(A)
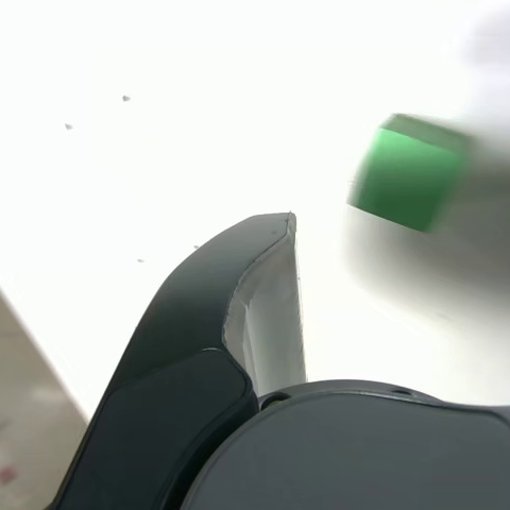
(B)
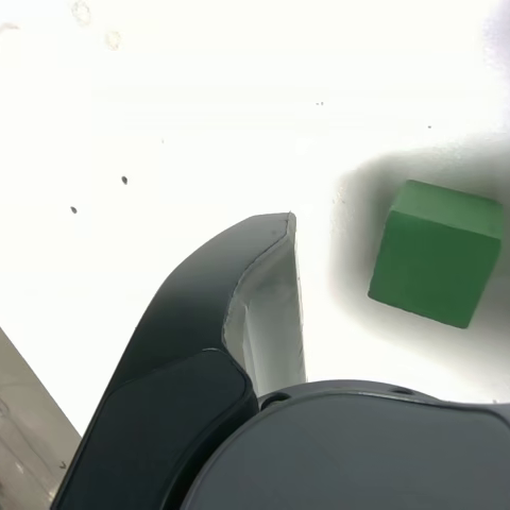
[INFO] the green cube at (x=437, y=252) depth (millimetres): 148
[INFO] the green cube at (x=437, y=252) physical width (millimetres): 39
